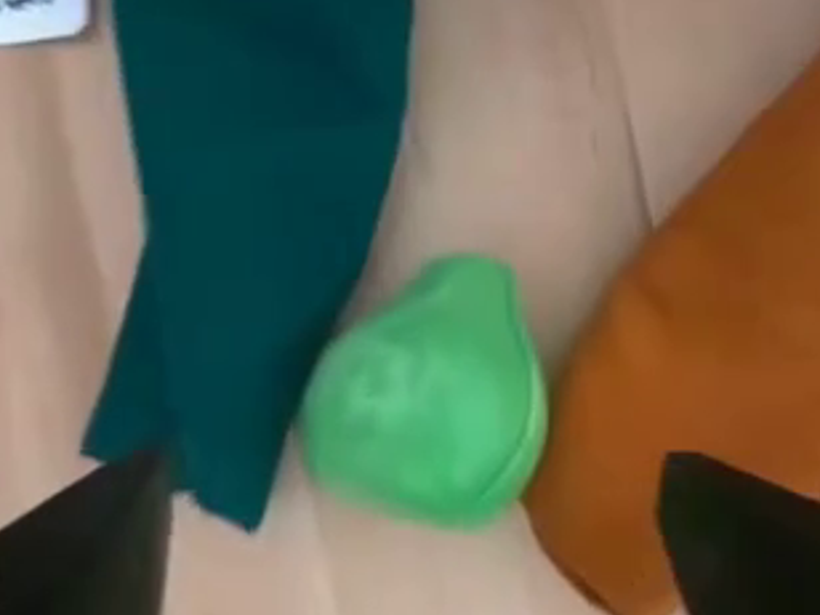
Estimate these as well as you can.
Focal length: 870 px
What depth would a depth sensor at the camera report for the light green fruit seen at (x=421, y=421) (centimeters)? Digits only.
17.0
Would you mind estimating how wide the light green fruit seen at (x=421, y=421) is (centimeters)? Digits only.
4.8
